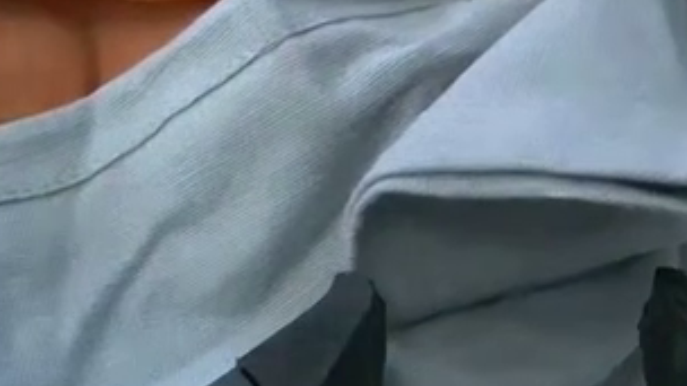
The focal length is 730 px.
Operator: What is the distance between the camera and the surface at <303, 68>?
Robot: The camera is 129 mm from the surface at <303, 68>.
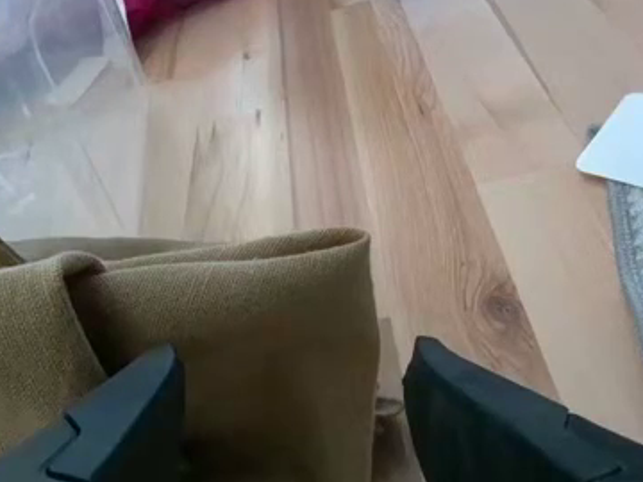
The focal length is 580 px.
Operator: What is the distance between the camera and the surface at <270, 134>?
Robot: The camera is 301 mm from the surface at <270, 134>.
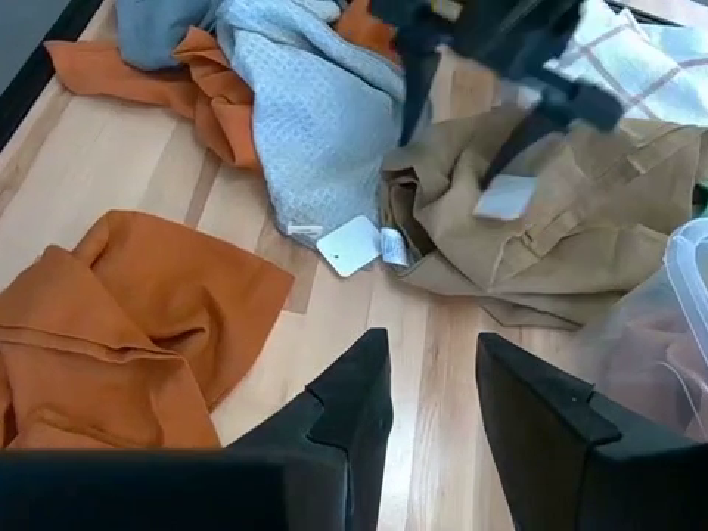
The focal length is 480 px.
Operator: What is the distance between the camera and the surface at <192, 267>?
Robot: The camera is 322 mm from the surface at <192, 267>.
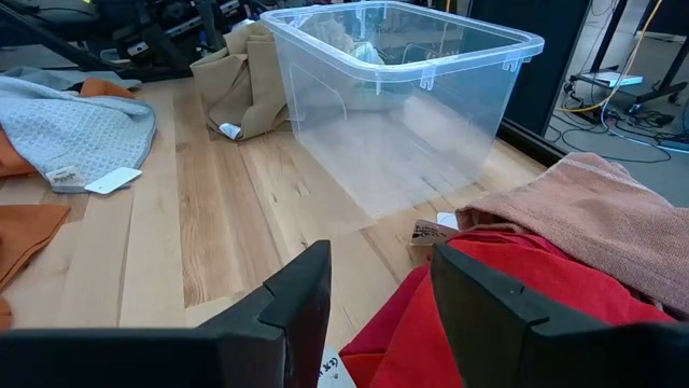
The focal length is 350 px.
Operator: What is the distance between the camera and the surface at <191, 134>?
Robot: The camera is 479 mm from the surface at <191, 134>.
